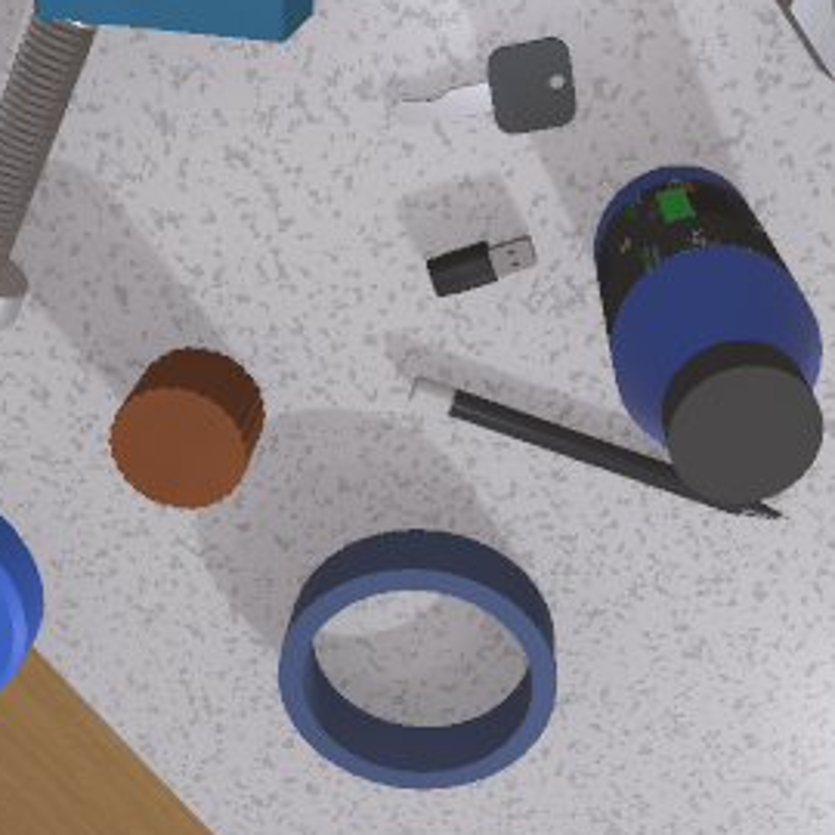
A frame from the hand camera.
Operator: Which is nearer the gripper: the bolt, or the bottle?
Robot: The bottle
Operator: how far left or right do the fingers have to go to be in line with the pen
Robot: 0.030 meters to the right
Operator: Tell me if the tool tip is pointed at the plug with no more than 0.03 meters of miss.
Robot: No
Operator: How far is the key laterally from where the fingertips are?
Robot: 0.010 meters to the right
Operator: Ignoring left-right and up-down, how far ahead of the fingers along the approach axis is the pen?
Robot: 0.215 meters
Operator: is the spot at (783,153) more right than the gripper fingers
Robot: Yes
Operator: I need to know whether the spot at (638,419) is less than 0.2 meters from the hand's fingertips.
Robot: Yes
